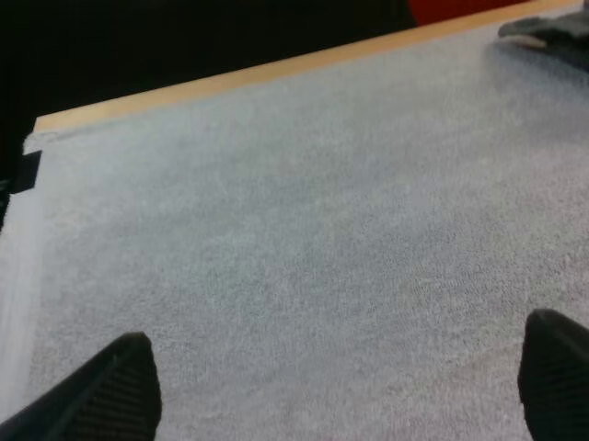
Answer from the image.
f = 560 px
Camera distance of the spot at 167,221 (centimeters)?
47.6 centimeters.
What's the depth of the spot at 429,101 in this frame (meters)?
0.544 meters.
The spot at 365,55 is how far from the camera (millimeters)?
627 millimeters.
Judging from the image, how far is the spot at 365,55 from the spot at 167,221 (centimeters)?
30.2 centimeters.
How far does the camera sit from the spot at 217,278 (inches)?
16.6 inches.
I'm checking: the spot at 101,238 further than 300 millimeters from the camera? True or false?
True.
